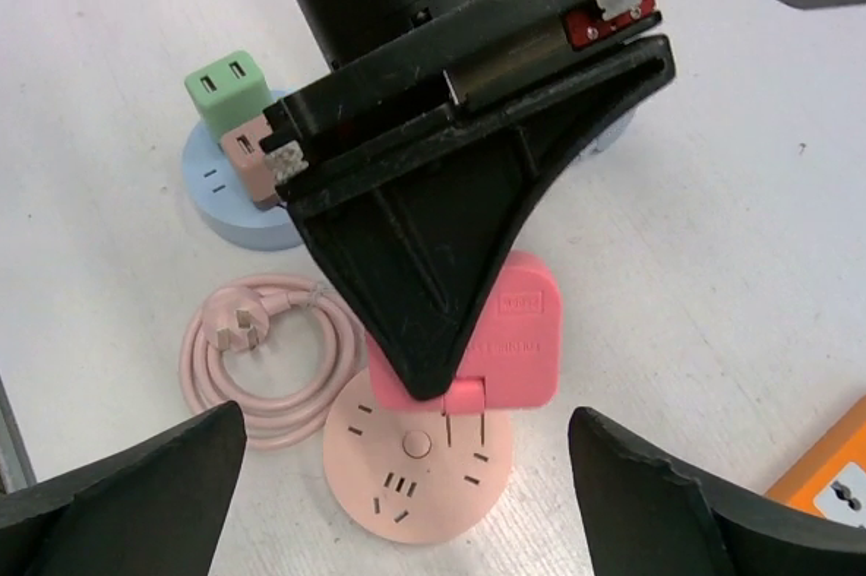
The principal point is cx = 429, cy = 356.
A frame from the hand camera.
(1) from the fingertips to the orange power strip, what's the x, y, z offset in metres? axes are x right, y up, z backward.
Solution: (0.222, -0.049, -0.146)
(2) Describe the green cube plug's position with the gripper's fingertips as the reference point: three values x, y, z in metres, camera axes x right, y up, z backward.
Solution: (-0.103, 0.162, -0.162)
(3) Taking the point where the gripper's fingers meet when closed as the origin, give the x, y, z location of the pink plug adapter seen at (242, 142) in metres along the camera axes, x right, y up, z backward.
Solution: (-0.093, 0.131, -0.155)
